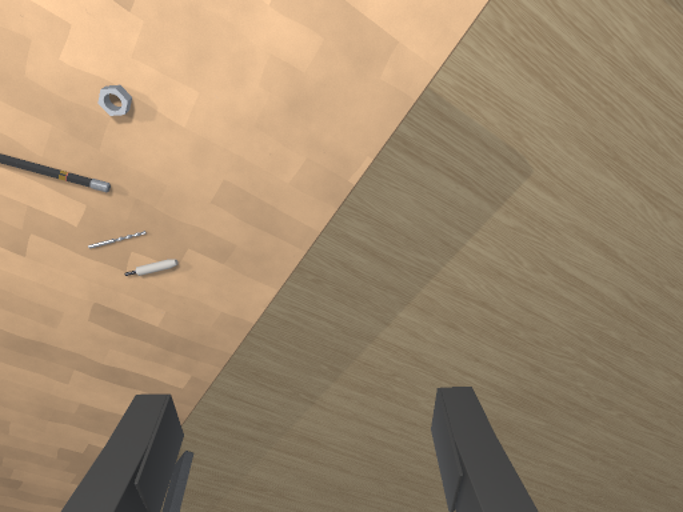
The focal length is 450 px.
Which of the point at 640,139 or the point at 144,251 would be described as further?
the point at 640,139

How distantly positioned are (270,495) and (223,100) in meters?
2.212

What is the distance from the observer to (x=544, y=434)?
1.928m

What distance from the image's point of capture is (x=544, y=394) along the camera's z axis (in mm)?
1766

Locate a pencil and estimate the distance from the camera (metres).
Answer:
[55, 174], 0.363 metres

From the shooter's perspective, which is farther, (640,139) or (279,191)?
(640,139)

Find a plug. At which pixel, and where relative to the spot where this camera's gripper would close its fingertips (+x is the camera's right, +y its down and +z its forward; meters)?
[154, 267], offset (-0.165, -0.038, 0.282)

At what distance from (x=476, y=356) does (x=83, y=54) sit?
5.101 feet

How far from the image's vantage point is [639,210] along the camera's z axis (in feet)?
4.220

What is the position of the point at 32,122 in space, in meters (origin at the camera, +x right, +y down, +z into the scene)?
(-0.239, -0.104, 0.346)

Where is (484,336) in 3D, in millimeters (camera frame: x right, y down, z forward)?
(502, 282, 1565)

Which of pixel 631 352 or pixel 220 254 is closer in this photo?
pixel 220 254

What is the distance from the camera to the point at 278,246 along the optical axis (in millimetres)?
422

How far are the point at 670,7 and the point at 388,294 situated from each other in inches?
38.93

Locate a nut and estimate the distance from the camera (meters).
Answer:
(107, 103), 0.334 meters

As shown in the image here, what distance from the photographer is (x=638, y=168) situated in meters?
1.210

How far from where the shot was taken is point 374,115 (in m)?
0.353

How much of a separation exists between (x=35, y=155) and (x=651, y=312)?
177.3cm

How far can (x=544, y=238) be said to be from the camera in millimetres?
1330

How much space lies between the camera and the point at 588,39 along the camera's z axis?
101.6 cm
